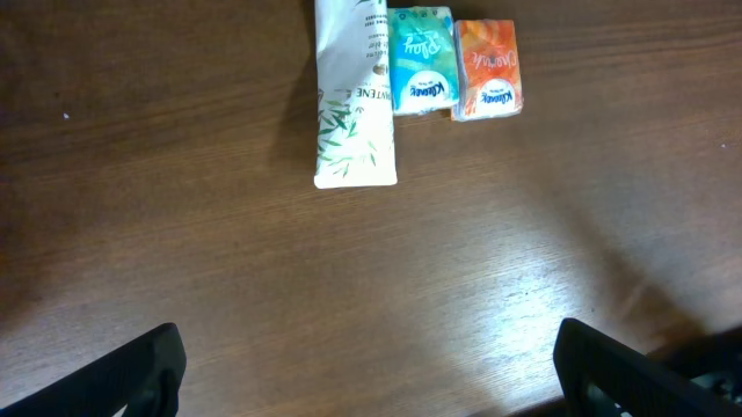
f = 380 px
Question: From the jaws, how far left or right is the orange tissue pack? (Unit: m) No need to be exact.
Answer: Right 0.09m

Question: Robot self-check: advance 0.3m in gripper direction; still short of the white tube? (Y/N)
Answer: N

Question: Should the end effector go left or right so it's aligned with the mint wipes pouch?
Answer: Right

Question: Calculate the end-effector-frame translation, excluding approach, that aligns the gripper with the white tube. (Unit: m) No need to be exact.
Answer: Left 0.01m; up 0.02m

